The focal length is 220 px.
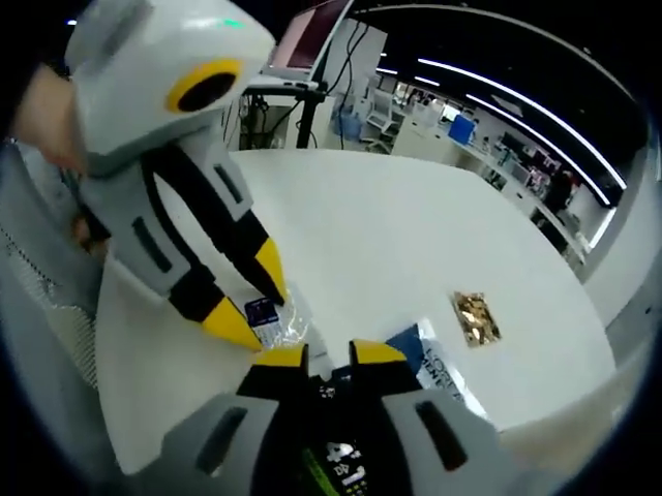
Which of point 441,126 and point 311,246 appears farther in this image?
point 441,126

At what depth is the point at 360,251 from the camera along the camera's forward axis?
8.57 inches

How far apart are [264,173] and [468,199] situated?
46.7cm

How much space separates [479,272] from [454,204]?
20.6cm

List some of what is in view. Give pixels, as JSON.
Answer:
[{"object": "clear sachet", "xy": [272, 315]}, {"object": "dark packet", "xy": [336, 455]}]

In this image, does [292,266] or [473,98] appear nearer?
[292,266]

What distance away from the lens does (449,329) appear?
6.66 inches

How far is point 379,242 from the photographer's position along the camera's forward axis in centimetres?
23.6

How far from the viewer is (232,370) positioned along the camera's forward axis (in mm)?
110

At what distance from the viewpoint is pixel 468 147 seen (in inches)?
81.23

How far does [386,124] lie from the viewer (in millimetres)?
2668

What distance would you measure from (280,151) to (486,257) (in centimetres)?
40.0

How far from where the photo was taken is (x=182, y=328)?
11.8cm

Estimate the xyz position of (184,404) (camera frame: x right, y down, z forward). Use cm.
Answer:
(-8.7, 9.5, 8.2)

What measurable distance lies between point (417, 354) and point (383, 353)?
0.077m

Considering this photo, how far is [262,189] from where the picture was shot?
0.260m

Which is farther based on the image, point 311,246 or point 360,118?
point 360,118

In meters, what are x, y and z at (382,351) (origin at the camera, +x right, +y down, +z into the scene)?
(0.024, 0.048, 0.089)
